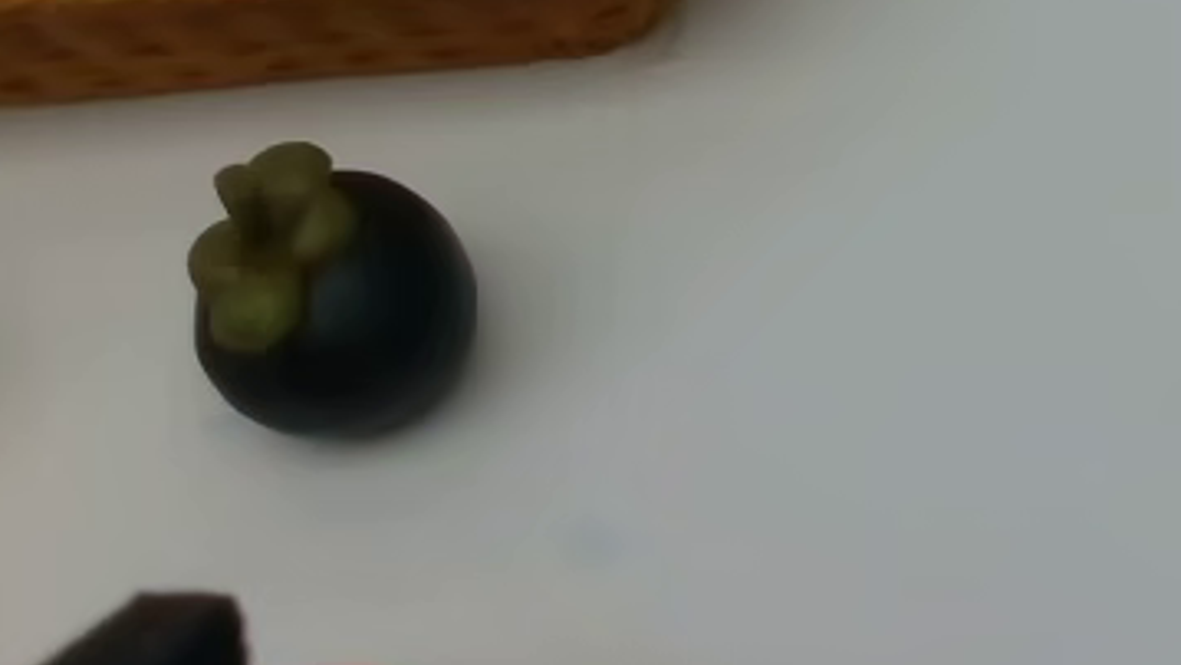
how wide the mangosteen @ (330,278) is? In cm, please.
6.6
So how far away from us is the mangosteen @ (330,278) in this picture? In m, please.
0.443
